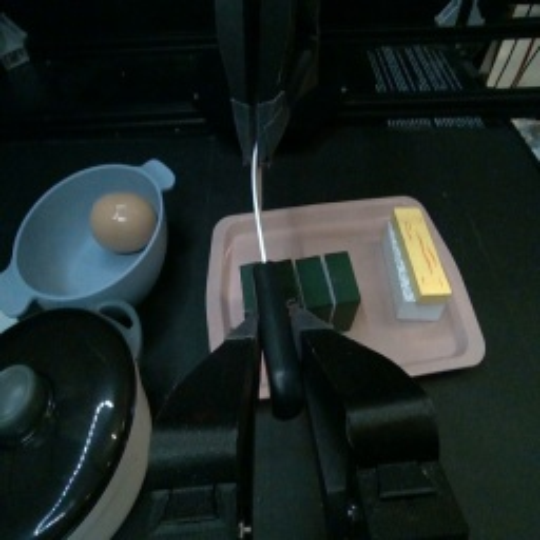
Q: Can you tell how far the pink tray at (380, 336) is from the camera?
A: 25.8 centimeters
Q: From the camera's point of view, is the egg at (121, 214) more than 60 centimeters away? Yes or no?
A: No
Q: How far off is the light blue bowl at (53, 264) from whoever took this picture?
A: 26.8 centimeters
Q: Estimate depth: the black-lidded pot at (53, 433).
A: 16.2 centimeters
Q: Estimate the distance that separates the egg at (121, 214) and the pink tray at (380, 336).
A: 21.9 centimeters
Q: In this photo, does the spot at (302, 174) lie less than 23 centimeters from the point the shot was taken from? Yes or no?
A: No
